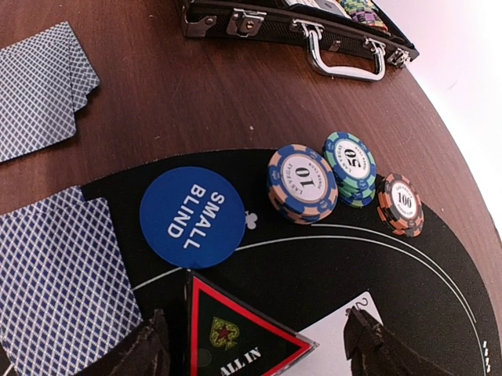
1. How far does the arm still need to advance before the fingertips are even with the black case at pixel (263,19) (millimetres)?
151 millimetres ahead.
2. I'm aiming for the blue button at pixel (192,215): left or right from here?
The blue button at pixel (192,215)? left.
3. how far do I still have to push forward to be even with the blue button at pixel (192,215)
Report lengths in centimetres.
About 3.8 centimetres.
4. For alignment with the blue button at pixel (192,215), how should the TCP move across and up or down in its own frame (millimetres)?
It's 30 millimetres left and 28 millimetres up.
